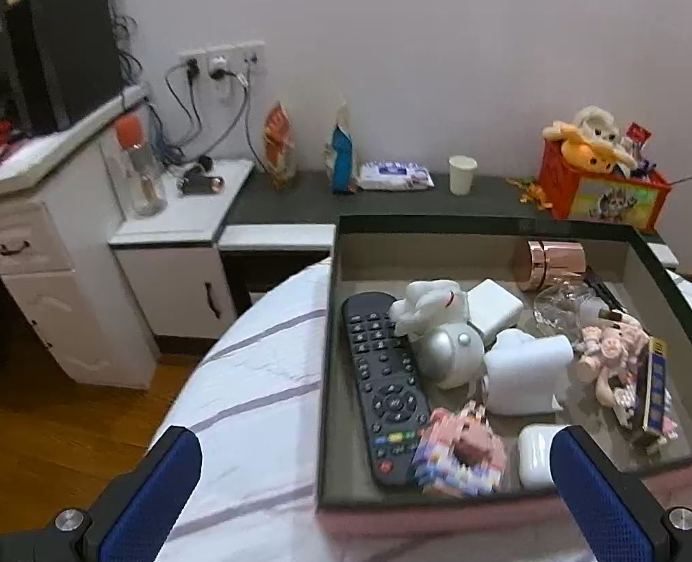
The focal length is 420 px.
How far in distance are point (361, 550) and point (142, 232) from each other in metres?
0.960

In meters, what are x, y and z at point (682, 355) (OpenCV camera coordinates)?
(0.265, 0.055, 0.252)

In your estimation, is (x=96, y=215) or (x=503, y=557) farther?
(x=96, y=215)

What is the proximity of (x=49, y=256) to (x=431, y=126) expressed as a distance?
3.377 ft

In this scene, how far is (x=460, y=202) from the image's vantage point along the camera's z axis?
3.460 feet

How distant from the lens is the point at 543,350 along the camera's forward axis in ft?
0.765

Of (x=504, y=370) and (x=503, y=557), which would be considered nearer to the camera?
(x=503, y=557)

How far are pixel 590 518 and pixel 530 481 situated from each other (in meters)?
0.155

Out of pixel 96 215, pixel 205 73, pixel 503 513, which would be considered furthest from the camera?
pixel 205 73

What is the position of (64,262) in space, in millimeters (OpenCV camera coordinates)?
(-636, -52, 799)

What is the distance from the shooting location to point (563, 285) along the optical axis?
0.309 metres

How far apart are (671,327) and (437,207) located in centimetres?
80.2

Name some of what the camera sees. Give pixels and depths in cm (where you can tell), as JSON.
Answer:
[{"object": "black remote", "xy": [382, 378], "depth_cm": 27.1}, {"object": "white desk", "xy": [6, 227]}, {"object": "dark shallow box", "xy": [690, 330], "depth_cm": 24.4}]

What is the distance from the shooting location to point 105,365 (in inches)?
41.95

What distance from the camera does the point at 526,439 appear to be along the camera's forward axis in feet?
0.742

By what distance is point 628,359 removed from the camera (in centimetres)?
24.0

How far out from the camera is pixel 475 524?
0.189m

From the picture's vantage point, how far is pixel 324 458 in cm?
19.5
